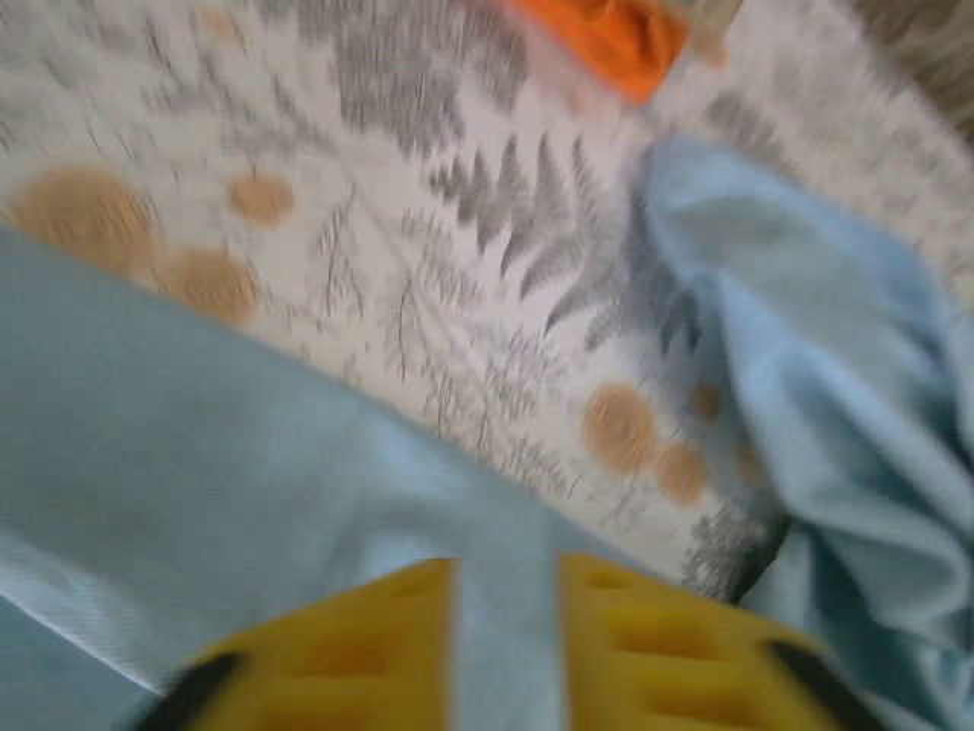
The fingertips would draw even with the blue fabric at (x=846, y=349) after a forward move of 15 centimeters.
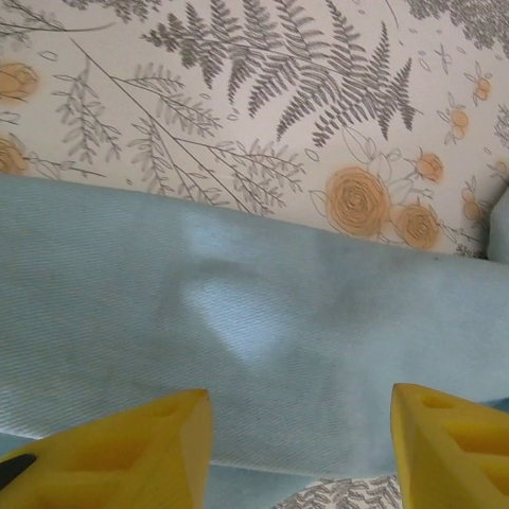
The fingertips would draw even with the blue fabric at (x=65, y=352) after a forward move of 6 centimeters.
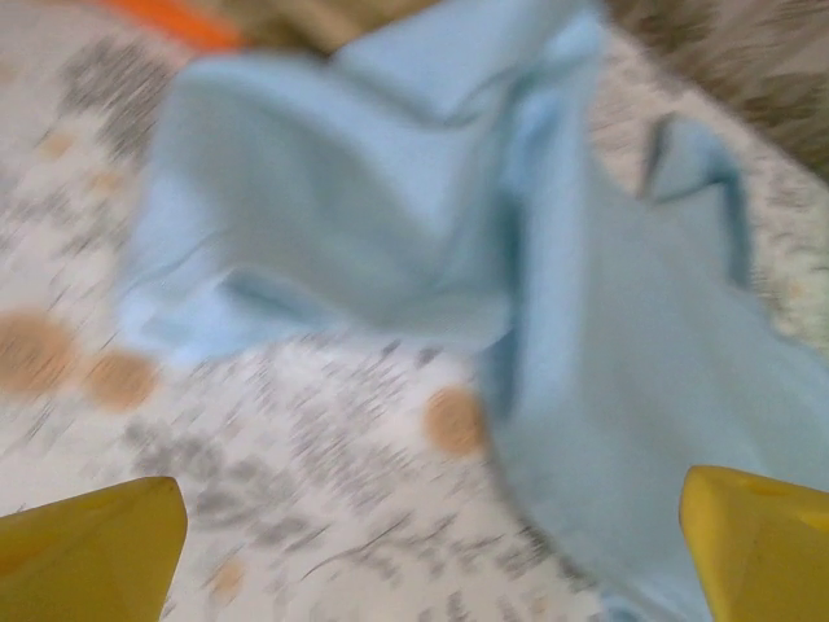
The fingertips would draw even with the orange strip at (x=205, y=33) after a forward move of 24 centimeters.
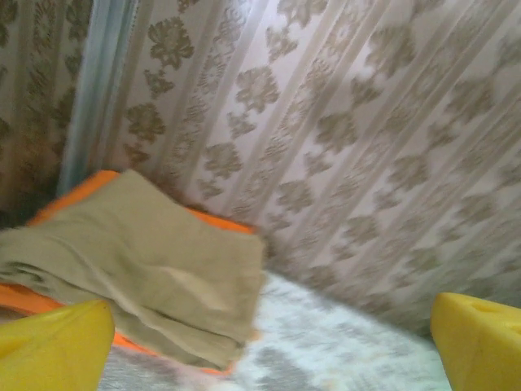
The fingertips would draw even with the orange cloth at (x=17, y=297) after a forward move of 19 centimeters.
